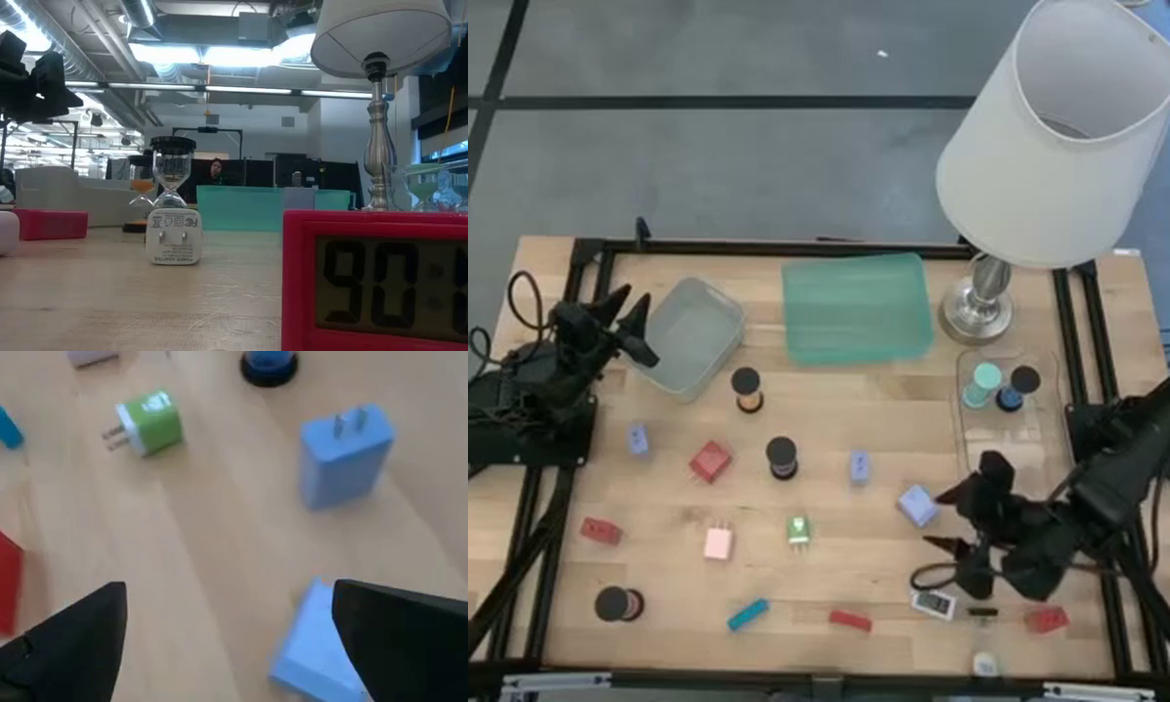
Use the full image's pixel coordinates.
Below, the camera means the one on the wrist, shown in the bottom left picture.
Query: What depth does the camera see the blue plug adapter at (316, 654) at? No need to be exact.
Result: 21 centimeters
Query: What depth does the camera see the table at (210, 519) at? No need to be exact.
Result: 28 centimeters
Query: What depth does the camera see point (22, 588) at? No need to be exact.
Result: 27 centimeters
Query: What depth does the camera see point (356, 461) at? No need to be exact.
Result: 24 centimeters
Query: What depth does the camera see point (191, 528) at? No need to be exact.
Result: 28 centimeters
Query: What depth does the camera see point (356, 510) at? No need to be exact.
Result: 28 centimeters
